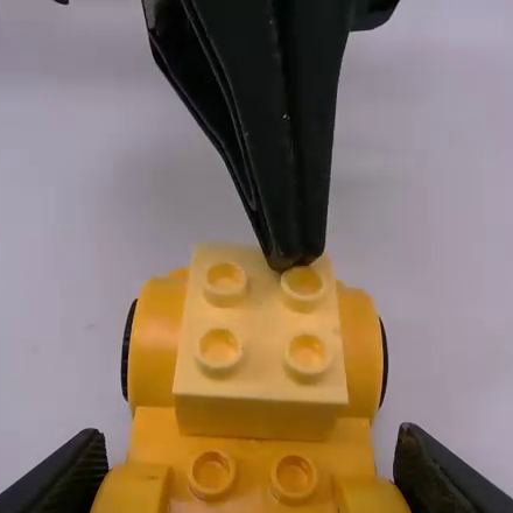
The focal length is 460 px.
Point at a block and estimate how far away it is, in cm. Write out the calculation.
Pixel: (260, 358)
Endpoints: (258, 438), (267, 265)
Size in the image = sqrt((267 - 258)^2 + (438 - 265)^2) = 173 px
Physical size ≈ 3.5 cm
Depth = focal length * physical size / size in the image = 460 * 3.5 / 173 = 9.3 cm
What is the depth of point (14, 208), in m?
0.170
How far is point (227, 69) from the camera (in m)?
0.080
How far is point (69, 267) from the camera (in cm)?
15.2
